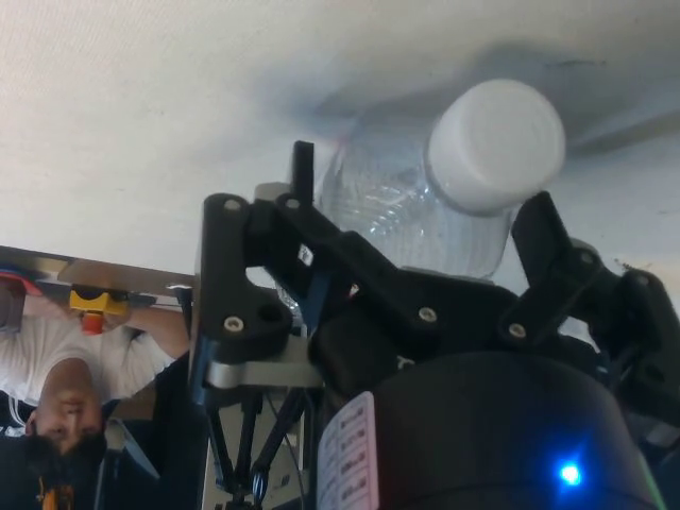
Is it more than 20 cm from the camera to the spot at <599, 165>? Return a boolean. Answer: True
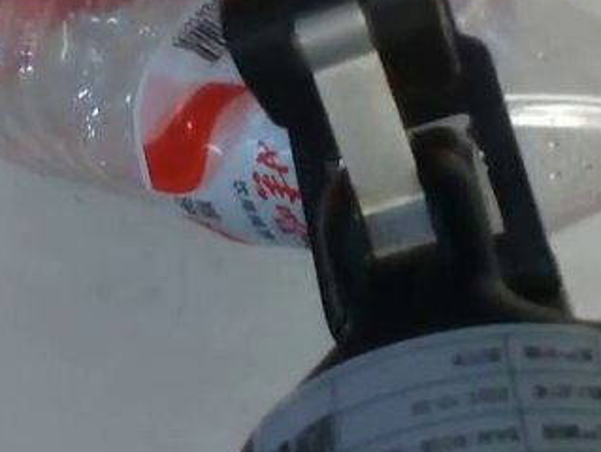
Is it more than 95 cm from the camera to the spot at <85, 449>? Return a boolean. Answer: False
